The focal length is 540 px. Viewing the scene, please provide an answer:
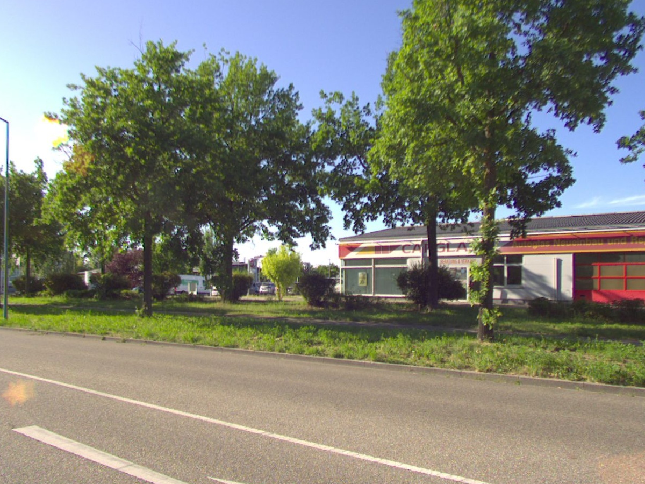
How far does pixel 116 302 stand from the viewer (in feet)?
117

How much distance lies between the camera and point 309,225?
26425 millimetres

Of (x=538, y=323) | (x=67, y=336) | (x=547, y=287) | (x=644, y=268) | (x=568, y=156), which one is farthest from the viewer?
(x=547, y=287)

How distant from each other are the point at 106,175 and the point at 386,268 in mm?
22351

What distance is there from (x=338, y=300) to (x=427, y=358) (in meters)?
14.2

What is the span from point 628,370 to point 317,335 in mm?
7212

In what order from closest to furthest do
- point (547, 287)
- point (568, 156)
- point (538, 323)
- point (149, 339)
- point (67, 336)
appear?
point (568, 156) < point (149, 339) < point (67, 336) < point (538, 323) < point (547, 287)

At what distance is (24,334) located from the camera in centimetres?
1819

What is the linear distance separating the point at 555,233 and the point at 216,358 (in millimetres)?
23459

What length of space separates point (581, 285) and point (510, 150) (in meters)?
19.4

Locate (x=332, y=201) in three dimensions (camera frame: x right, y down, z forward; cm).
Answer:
(43, -172, 2376)

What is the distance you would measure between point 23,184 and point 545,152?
24560 millimetres

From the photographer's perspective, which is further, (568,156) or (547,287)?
(547,287)

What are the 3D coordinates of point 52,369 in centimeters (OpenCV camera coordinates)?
(-510, 234, 966)

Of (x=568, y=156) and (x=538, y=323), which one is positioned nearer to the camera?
(x=568, y=156)

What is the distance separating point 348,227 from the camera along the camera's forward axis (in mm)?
22375

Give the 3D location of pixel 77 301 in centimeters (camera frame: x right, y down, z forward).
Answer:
(-1822, 429, 3840)

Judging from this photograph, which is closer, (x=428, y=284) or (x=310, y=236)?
(x=428, y=284)

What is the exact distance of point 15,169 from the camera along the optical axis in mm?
25963

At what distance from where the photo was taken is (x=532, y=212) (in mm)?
21175

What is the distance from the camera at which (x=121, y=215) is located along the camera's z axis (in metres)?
21.8

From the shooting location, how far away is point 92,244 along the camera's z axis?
1954 centimetres

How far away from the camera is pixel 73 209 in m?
18.5
